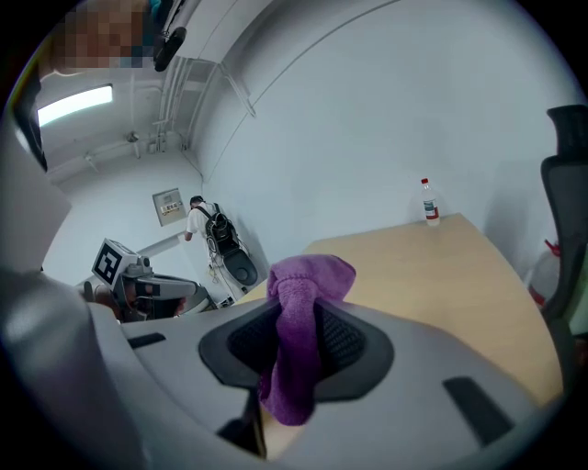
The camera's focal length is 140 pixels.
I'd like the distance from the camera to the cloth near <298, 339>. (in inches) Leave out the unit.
3.1
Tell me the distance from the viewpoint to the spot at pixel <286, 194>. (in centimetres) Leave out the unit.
121.0
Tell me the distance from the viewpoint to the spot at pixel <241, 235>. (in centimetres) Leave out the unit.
207.0
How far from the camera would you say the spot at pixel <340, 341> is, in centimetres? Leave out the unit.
6.6
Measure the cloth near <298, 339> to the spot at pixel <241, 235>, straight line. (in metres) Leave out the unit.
2.181
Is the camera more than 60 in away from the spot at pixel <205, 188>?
yes
